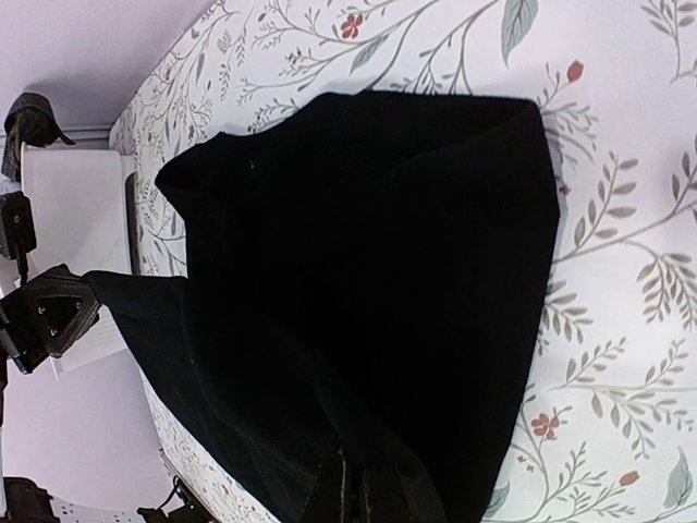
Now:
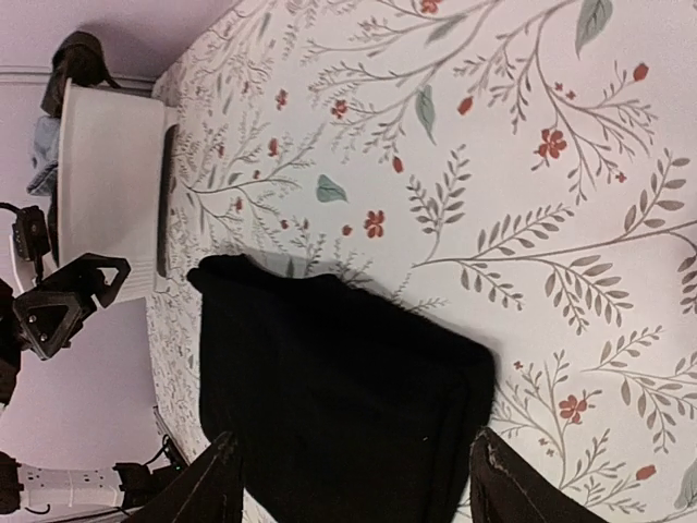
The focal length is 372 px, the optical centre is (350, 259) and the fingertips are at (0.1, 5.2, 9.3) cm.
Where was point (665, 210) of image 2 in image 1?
[617, 219]
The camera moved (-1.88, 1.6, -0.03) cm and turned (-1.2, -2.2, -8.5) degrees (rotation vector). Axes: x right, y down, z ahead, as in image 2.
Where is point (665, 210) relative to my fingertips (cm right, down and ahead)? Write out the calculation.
In image 1: (617, 219)
Lens distortion: too large to triangulate
Depth by eye ≈ 10.3 cm
Right of the camera ≈ 11.8 cm
Down from the camera ≈ -1.8 cm
Offset = (right, down, depth) - fingertips = (11.8, -1.8, 10.3) - (0.1, 5.2, 9.3) = (11.7, -7.0, 1.0) cm
If I closed now, would that point be between the fingertips? no
